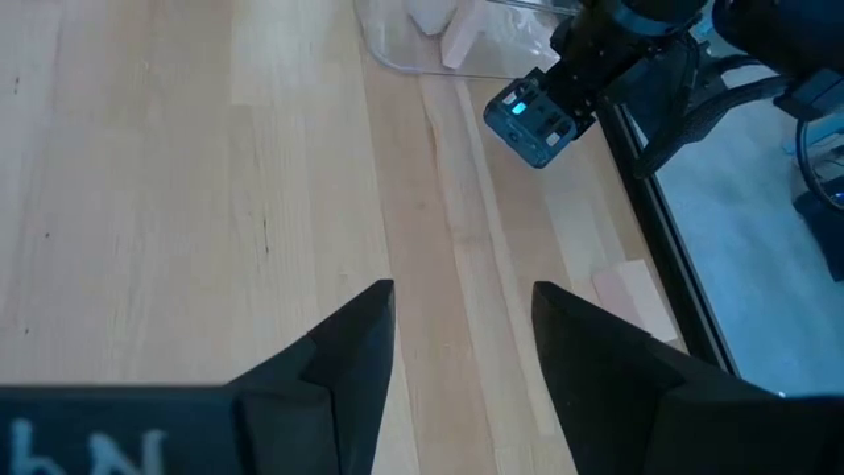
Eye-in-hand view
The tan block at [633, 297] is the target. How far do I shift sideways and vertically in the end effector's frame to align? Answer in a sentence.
The gripper should go 137 mm right and 87 mm down.
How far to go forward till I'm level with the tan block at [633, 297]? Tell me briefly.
Roughly 167 mm ahead of the tips.
